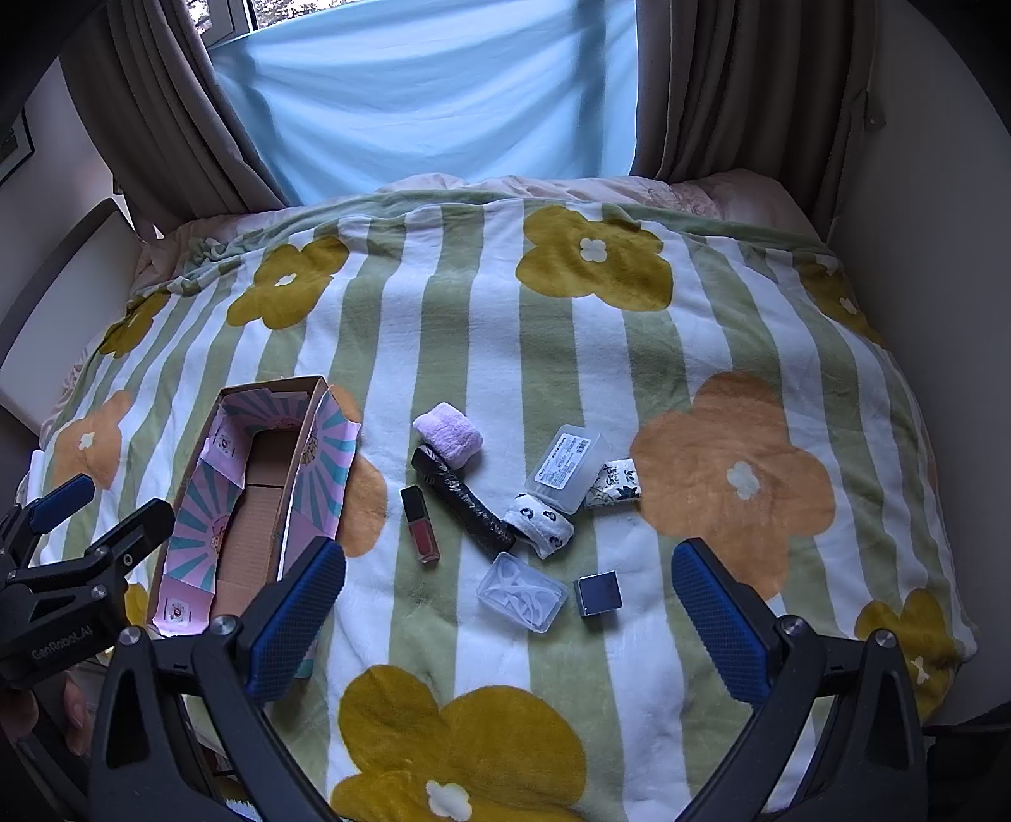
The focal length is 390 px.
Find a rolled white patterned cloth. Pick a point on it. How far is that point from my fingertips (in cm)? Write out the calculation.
Where the fingertips would meet: pixel (508, 535), depth ≈ 12.9 cm
Rolled white patterned cloth: pixel (541, 521), depth ≈ 36.7 cm
Ahead = object depth - fingertip depth = 36.7 - 12.9 = 23.8 cm
Right of the fingertips ≈ 3.4 cm
Down from the fingertips ≈ 5.4 cm
Straight-line distance = √(ahead² + right² + down²) = √(23.8² + 3.4² + 5.4²) = 24.6 cm
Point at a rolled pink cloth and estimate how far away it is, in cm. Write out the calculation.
Location: (448, 434)
Edges: (428, 412), (472, 456)
Apparent size = √((472 - 428)² + (456 - 412)²) = 62 px
Physical size ≈ 7.2 cm
Distance = focal length × physical size / apparent size = 390 × 7.2 / 62 = 45.3 cm
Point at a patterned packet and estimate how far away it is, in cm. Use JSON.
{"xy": [613, 490], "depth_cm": 38.8}
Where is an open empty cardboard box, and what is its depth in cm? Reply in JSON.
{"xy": [252, 506], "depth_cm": 40.8}
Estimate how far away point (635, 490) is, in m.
0.387
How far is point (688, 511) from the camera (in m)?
0.376
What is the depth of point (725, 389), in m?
0.426
